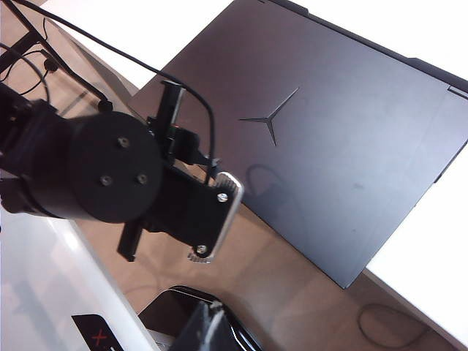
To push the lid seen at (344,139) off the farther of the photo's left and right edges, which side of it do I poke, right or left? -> right
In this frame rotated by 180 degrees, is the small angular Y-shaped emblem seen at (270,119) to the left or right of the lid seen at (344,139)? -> right
